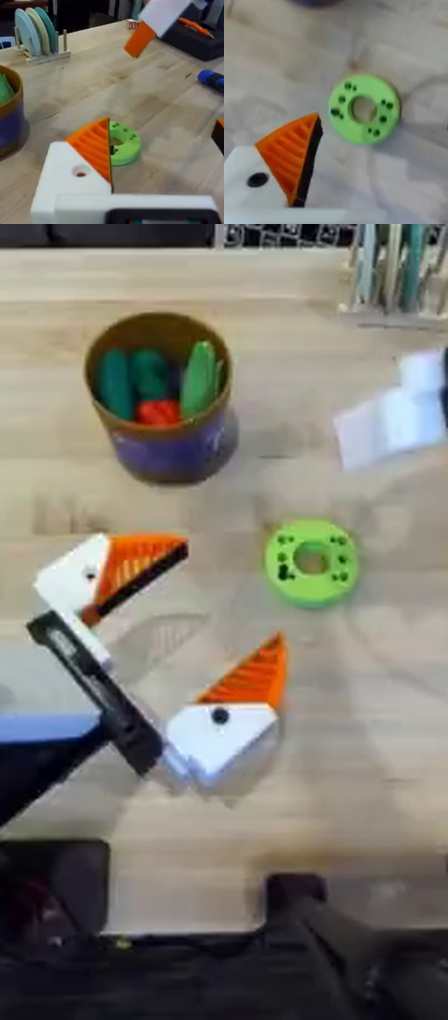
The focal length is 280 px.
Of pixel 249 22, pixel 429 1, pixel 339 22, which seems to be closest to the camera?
pixel 429 1

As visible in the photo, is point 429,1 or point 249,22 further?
point 249,22

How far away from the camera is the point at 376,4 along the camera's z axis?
35.0 centimetres

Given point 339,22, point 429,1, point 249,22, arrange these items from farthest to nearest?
point 249,22 > point 339,22 > point 429,1

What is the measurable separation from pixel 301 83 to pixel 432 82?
17.2 cm

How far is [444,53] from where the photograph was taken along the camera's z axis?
1.067 feet

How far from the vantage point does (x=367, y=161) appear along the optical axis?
36.6 centimetres

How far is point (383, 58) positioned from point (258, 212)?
0.895 feet

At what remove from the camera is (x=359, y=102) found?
1.175ft

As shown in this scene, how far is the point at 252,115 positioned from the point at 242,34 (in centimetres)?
11.4

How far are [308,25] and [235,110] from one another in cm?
16.0

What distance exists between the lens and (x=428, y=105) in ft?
1.101

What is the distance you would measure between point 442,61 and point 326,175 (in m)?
0.211

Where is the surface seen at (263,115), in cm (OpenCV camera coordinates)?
(-9.9, 0.4, 41.0)

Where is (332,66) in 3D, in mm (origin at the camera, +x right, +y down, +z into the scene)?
(-4, -60, 374)

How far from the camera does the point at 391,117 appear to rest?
0.332 meters

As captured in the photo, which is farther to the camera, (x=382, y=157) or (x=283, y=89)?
(x=283, y=89)

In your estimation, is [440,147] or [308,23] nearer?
[440,147]

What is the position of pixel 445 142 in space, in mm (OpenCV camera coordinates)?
(134, 38, 332)

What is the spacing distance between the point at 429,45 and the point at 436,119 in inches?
3.60

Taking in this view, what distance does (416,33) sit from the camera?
33.5cm

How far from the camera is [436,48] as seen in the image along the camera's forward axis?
0.328 meters

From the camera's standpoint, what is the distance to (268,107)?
1.337 ft
